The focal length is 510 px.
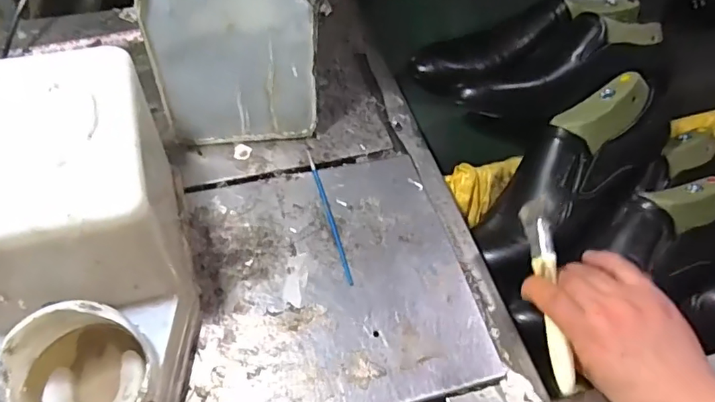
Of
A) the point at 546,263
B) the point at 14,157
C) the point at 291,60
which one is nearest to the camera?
the point at 14,157

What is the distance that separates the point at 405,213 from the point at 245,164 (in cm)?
16.7

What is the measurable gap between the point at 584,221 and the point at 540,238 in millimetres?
102

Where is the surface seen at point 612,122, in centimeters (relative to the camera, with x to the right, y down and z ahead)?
(25.4, -7.8, 52.3)

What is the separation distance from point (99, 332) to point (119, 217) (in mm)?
133

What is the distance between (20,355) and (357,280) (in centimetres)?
25.2

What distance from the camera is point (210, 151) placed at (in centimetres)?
51.7

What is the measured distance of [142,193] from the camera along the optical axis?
296 millimetres

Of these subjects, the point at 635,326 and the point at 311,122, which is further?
the point at 311,122

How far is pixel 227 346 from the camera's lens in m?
0.40

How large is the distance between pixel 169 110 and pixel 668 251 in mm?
475

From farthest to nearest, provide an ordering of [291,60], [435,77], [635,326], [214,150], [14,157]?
[435,77] > [214,150] > [291,60] > [635,326] > [14,157]

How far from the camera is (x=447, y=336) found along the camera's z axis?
42.5 centimetres

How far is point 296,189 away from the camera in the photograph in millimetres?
499

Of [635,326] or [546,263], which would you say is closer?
[635,326]

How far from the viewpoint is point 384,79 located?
1.994 feet

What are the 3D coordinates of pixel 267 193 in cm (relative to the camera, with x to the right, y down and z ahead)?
(-8.7, -0.8, 49.3)

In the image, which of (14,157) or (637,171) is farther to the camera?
(637,171)

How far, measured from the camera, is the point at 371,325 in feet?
1.39

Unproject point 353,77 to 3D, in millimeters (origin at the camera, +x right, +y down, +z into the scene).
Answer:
(-5, -142, 594)

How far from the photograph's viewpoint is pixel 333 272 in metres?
0.45

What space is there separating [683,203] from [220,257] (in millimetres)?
428

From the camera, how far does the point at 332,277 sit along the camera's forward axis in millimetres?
445
